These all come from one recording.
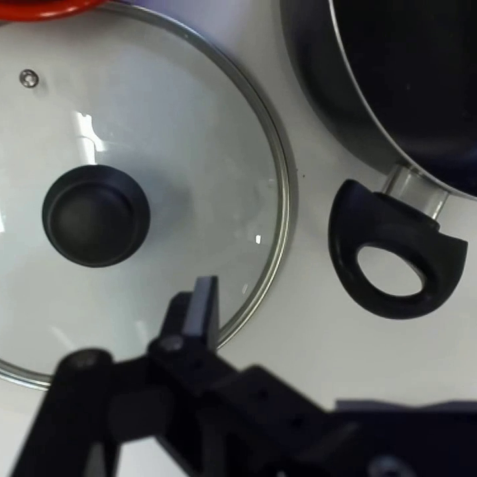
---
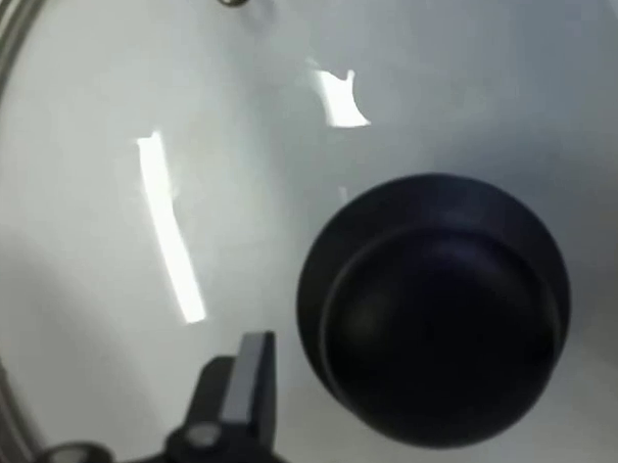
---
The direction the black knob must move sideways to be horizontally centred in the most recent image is left.
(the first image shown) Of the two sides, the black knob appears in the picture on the left.
